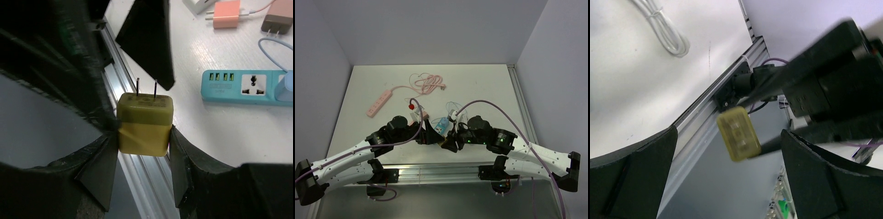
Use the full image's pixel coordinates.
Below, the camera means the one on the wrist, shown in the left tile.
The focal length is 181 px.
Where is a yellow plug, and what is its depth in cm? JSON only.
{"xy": [145, 123], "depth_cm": 12.9}
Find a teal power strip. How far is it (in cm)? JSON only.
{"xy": [242, 87], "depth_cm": 27.9}
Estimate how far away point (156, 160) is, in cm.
33.6
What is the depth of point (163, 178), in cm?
32.6
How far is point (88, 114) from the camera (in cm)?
10.4
